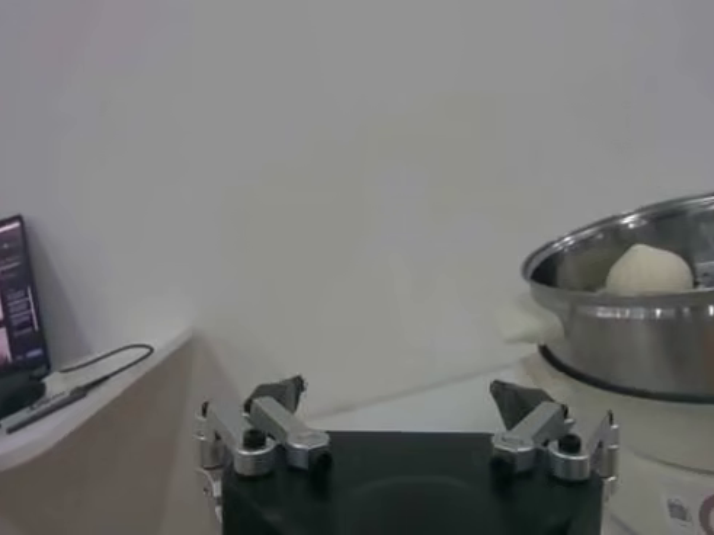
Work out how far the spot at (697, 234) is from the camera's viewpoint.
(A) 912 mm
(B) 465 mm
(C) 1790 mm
(B) 465 mm
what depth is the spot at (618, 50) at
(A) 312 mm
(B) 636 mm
(B) 636 mm
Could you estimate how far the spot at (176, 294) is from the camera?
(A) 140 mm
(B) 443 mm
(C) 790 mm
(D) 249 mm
(C) 790 mm
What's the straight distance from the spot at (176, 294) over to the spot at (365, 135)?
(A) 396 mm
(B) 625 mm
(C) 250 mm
(A) 396 mm
